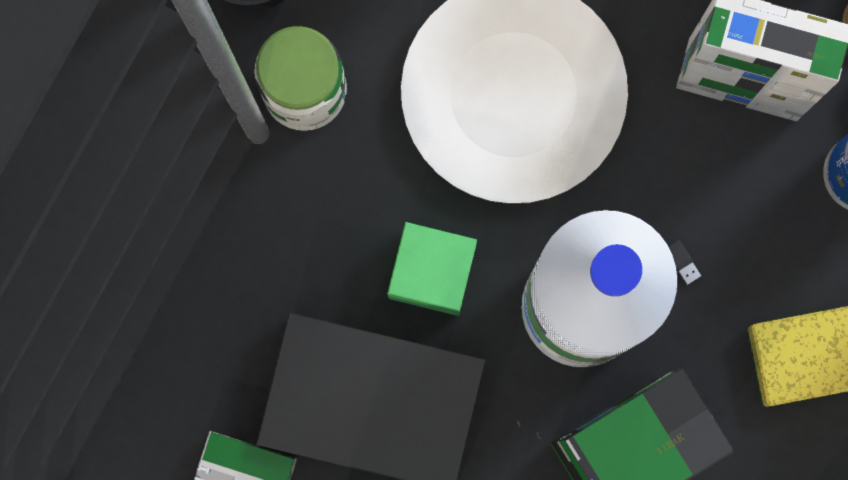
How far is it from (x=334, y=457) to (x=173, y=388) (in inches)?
5.34

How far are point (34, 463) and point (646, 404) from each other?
405 mm

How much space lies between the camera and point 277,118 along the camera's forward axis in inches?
64.00

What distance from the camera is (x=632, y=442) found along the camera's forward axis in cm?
145.1

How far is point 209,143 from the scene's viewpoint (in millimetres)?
1504

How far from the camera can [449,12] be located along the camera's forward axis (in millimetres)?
1637

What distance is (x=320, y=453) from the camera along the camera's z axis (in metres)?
1.582

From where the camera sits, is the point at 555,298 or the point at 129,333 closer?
the point at 555,298

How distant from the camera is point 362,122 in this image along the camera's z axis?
164.9 cm

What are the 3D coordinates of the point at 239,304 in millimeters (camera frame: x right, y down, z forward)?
(-135, 47, 1635)

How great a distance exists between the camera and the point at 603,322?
137.1 centimetres

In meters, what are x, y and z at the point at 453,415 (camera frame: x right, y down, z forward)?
(0.021, 0.124, 1.585)

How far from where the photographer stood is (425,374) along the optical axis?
1.588 m

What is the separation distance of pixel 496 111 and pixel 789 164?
0.716ft

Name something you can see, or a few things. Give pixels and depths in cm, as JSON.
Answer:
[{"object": "cube", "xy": [432, 269], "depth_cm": 158.5}, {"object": "bottle", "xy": [599, 289], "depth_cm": 133.3}]

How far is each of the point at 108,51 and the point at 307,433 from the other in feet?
1.733

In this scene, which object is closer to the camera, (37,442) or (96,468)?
(37,442)
